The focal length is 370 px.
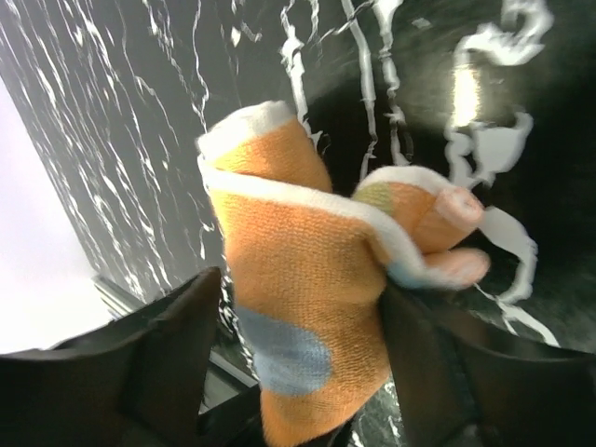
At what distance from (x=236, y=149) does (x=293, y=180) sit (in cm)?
2.0

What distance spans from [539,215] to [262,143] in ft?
0.281

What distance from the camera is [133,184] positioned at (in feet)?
1.122

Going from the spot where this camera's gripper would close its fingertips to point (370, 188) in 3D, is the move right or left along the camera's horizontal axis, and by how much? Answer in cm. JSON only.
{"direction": "right", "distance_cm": 2.2}

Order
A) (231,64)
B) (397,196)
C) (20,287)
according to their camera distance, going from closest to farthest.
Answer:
(397,196), (231,64), (20,287)

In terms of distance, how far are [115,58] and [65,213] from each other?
1.712 feet

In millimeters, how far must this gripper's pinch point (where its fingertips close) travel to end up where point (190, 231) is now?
169

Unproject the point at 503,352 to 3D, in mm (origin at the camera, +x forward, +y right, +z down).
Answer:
(65, 36, 22)

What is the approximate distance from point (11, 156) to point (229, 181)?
2.262 ft

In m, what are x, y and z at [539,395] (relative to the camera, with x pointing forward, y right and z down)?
(0.051, 0.034, 0.024)

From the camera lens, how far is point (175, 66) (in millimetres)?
212

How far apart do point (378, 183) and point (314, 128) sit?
59 millimetres

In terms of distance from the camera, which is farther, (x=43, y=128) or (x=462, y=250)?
(x=43, y=128)

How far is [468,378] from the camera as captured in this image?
67 millimetres

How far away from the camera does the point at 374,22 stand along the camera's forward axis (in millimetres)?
119

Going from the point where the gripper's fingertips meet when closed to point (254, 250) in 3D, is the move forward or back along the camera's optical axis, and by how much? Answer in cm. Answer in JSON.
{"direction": "back", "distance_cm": 3.7}

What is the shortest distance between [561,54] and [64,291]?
0.818 m

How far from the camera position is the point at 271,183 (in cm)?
10.9

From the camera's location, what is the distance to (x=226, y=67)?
181mm

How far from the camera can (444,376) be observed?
0.077m

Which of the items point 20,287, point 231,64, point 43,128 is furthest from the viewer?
point 20,287

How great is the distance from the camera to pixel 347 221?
101 mm

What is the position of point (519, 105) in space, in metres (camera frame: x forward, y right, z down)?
(0.100, 0.060, -0.034)

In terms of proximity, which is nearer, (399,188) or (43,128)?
(399,188)

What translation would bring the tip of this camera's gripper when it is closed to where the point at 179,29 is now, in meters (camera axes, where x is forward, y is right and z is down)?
(0.046, -0.064, -0.126)

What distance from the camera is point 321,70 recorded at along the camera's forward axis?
5.58 inches
